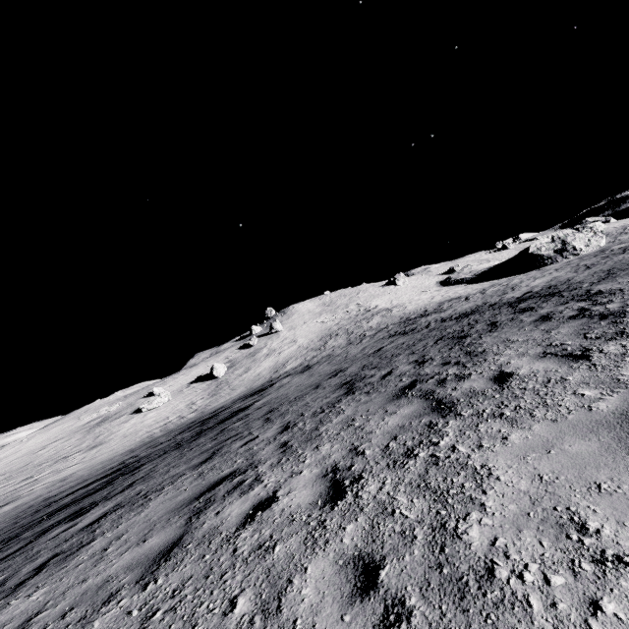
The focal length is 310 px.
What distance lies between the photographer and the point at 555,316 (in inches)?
296

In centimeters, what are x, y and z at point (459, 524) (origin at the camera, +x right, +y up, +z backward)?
(112, -162, -243)

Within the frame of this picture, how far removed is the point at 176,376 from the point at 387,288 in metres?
50.0

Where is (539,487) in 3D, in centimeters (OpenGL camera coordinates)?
(177, -136, -247)

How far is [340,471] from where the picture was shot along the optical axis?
13.4 ft

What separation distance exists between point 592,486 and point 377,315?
43.5m

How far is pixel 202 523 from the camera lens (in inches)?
162

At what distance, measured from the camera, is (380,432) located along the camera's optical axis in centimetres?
482

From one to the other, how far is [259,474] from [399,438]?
92.6 inches

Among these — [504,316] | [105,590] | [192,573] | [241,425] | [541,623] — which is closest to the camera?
[541,623]

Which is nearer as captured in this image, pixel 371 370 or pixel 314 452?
pixel 314 452

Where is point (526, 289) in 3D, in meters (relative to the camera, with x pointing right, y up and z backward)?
(10.72, 1.27, -15.92)

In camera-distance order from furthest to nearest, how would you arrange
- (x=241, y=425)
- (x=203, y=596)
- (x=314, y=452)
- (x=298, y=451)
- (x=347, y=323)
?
1. (x=347, y=323)
2. (x=241, y=425)
3. (x=298, y=451)
4. (x=314, y=452)
5. (x=203, y=596)

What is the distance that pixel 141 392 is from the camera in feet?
172

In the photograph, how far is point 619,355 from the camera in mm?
4246

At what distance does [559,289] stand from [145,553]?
13.9 metres

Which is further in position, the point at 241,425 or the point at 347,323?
the point at 347,323

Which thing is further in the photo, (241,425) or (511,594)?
(241,425)

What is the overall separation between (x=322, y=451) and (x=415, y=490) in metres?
2.16

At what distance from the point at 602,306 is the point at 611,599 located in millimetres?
7271

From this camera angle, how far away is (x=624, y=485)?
2.21m

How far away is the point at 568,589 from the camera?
171 centimetres

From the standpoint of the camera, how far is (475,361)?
21.6 ft
